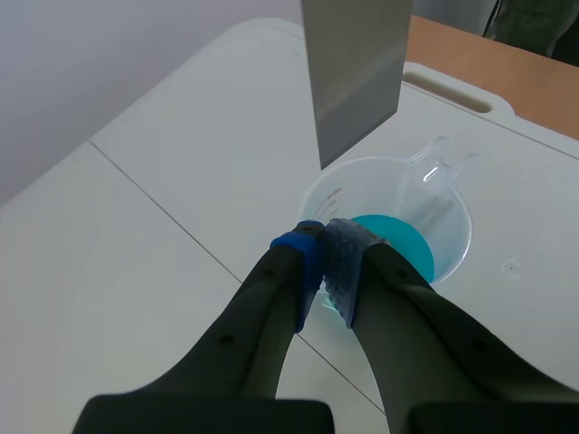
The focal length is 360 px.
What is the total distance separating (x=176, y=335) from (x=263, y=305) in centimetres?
22.5

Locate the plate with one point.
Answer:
(355, 73)

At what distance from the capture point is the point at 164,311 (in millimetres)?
290

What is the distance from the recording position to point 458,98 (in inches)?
13.86

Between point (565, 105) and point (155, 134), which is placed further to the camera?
point (565, 105)

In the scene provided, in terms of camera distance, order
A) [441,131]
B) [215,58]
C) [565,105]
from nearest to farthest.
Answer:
[441,131]
[215,58]
[565,105]

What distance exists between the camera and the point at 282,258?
0.10 meters

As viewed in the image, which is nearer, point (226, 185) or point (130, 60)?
point (226, 185)

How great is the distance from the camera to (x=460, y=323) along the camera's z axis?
0.07 metres

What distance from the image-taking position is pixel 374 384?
236 mm

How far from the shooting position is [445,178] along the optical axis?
8.84 inches

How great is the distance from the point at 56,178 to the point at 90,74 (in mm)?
192

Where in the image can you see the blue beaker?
[398, 239]

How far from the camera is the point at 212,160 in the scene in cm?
35.9

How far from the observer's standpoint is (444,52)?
698 millimetres

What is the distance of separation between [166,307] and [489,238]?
261mm

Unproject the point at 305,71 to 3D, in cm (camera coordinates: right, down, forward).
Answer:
(1.5, -17.3, 40.0)

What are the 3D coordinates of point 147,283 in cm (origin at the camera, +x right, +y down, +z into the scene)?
(-12.5, 5.1, 30.5)

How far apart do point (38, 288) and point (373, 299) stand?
33.9cm
